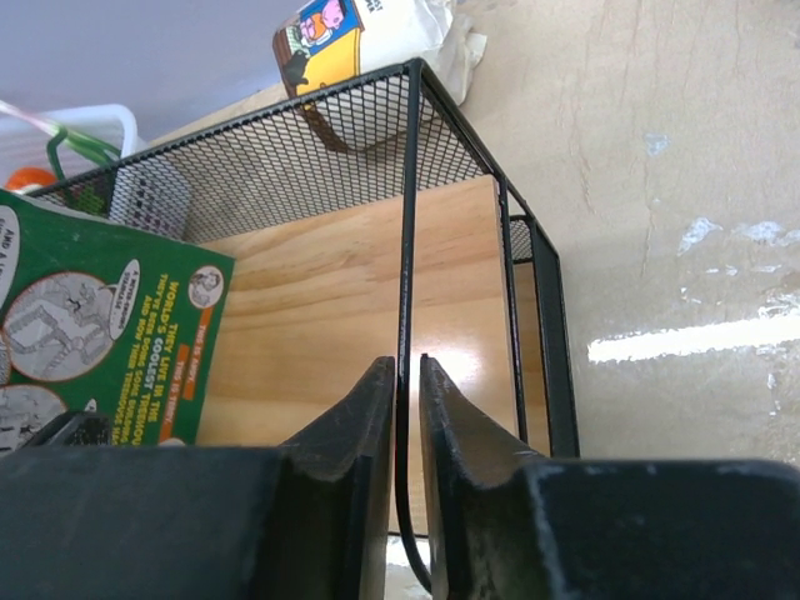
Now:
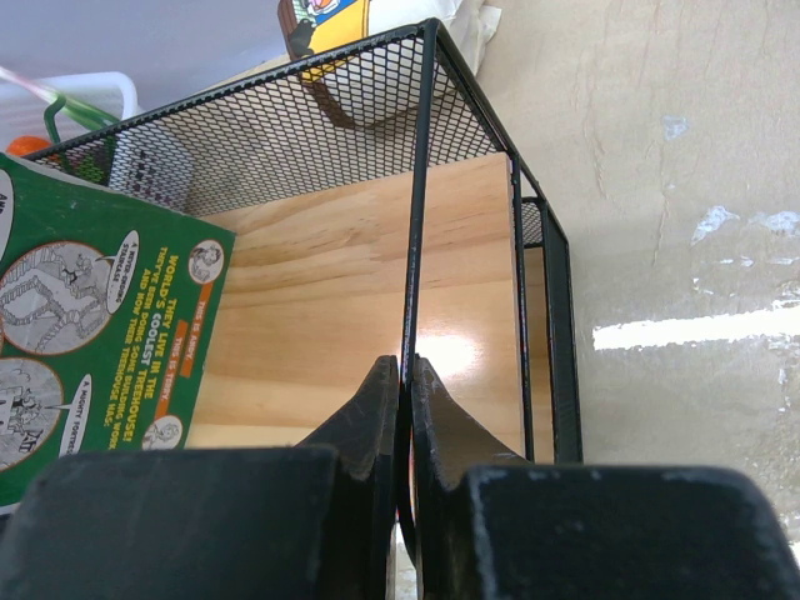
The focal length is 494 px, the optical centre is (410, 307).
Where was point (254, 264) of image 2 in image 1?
[253, 288]
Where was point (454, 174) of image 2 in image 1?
[443, 197]
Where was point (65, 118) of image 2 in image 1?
[66, 149]
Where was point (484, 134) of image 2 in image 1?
[471, 159]
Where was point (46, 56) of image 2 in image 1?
[47, 91]
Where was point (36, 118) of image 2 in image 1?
[38, 149]
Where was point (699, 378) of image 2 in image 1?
[691, 386]
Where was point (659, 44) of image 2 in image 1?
[638, 65]
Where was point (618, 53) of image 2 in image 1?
[599, 74]
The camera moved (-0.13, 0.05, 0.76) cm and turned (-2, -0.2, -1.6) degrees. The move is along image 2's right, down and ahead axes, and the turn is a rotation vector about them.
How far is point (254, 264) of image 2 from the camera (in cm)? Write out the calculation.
Match in image 1: (253, 288)
Lens distortion: small
With the camera's turn undone = (253, 288) rotated by (2, 0.2, 1.6) degrees = (255, 266)
Disparity in y = 266 - 264 = 2 px, too small to triangulate
Depth by eye ≈ 25.6 cm
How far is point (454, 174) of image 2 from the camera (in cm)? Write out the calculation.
Match in image 1: (443, 197)
Lens distortion: small
With the camera's turn undone = (443, 197) rotated by (2, 0.2, 1.6) degrees = (448, 180)
Disparity in x = 448 - 454 = -6 px, too small to triangulate
Depth by eye ≈ 21.3 cm
